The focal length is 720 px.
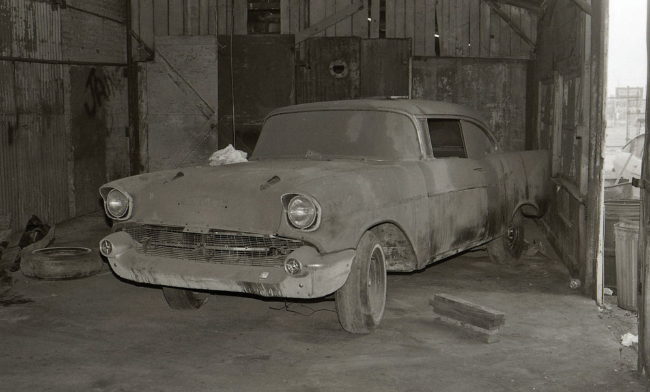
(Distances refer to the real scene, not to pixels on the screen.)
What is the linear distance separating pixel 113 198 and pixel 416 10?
26.7 ft

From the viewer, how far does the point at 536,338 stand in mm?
5094

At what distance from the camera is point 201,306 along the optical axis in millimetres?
5988

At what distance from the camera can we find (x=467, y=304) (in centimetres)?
531

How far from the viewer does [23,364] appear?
4543mm

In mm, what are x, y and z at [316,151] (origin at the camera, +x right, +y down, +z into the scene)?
(-69, -377, 6125)

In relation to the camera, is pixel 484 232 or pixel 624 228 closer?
pixel 624 228

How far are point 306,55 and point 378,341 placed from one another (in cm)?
785

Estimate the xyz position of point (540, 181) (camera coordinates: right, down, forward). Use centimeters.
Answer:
(234, -16, 786)

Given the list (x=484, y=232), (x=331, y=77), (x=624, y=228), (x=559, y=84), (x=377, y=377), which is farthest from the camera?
(x=331, y=77)

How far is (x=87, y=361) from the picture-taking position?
4.62 m

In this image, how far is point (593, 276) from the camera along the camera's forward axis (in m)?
6.16

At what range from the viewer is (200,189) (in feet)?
16.8

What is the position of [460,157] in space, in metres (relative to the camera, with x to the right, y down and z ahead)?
(1.24, -0.35, 6.66)

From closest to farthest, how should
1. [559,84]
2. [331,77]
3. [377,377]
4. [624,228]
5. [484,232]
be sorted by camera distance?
1. [377,377]
2. [624,228]
3. [484,232]
4. [559,84]
5. [331,77]

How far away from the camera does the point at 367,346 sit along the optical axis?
16.1 feet

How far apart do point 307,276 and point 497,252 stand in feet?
11.6

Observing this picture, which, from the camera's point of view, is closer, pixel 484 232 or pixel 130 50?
pixel 484 232

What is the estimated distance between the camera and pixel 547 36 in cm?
1007

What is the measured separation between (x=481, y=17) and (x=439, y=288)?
6.93m

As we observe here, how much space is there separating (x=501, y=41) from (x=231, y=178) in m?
8.22

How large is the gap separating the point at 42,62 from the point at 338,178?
6.52m

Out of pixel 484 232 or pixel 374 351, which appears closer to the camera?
pixel 374 351
